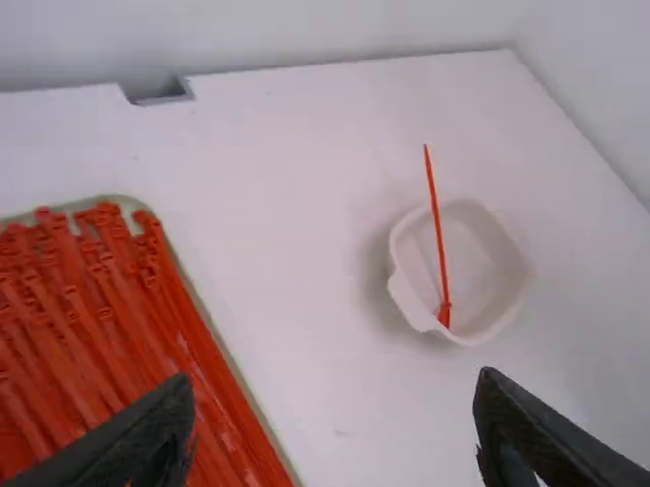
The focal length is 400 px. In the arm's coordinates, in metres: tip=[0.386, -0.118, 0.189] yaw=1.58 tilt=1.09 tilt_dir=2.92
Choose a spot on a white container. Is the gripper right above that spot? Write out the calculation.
White container: pixel (489, 269)
Where the gripper would land: (205, 466)
Gap right in the picture: about 0.297 m
Gap up in the picture: about 0.219 m
Picture right, in the arm's axes = (cos(yaw), sin(yaw)) = (cos(1.58), sin(1.58)) = (-0.009, 1.000)
Picture up, in the arm's axes = (-sin(yaw), cos(yaw)) = (-1.000, -0.009)
Move = gap right * picture right + gap up * picture up = 0.297 * (-0.009, 1.000) + 0.219 * (-1.000, -0.009) = (-0.222, 0.295) m
New position = tip + move = (0.386, -0.118) + (-0.222, 0.295) = (0.164, 0.177) m
Distance to move = sqrt((-0.222)^2 + 0.295^2) = 0.369 m
Lined up (within 0.02 m)? 0.369 >= 0.02, so no
